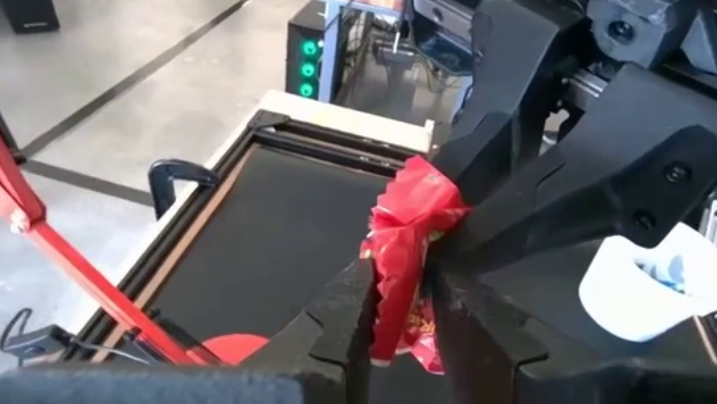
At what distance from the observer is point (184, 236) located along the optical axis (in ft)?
1.882

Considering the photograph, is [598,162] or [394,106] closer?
[598,162]

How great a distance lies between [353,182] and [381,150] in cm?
9.7

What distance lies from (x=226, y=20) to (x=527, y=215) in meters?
3.581

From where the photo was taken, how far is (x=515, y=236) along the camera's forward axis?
111mm

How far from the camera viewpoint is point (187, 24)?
10.162ft

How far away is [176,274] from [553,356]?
53.8 centimetres

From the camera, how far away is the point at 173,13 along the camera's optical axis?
3197 millimetres

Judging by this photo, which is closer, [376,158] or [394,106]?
[376,158]

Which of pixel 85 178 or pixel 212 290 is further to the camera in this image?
pixel 85 178

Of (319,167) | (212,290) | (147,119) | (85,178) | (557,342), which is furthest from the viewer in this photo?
(147,119)

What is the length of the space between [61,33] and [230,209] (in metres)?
2.948

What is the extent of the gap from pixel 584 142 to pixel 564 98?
3.5 cm

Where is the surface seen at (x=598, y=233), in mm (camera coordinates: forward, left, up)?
(131, -75, -10)

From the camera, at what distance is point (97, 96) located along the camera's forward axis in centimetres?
231.2

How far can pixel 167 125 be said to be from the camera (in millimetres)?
2195

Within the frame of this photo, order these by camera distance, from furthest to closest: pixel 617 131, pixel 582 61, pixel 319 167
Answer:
pixel 319 167 > pixel 582 61 > pixel 617 131

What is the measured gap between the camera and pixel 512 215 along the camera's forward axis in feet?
0.350

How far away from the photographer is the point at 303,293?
0.534 metres

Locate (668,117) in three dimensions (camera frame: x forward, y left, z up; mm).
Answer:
(94, -70, 19)

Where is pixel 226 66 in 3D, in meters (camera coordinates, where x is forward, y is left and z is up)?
(2.726, 0.830, 0.852)

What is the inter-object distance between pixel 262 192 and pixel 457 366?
600mm

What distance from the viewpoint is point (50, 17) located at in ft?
9.008
